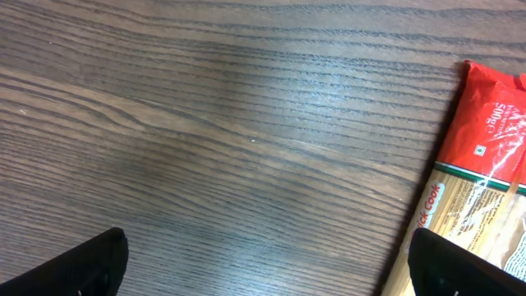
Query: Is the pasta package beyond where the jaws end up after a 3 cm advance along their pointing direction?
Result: yes
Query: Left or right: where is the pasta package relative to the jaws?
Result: right
